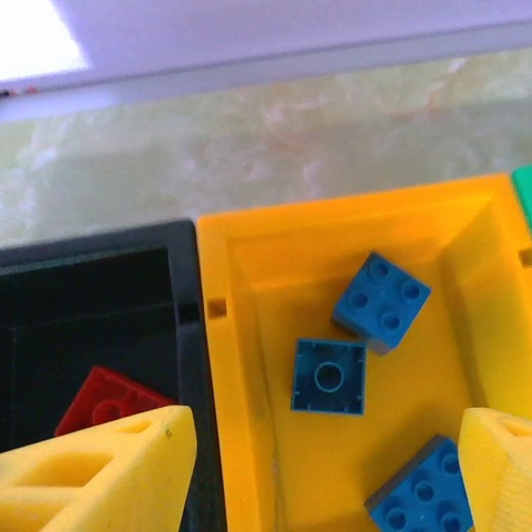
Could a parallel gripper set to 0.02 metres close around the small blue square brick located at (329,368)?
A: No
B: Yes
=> A
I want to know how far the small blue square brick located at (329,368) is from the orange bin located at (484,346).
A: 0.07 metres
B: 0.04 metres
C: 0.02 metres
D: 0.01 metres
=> A
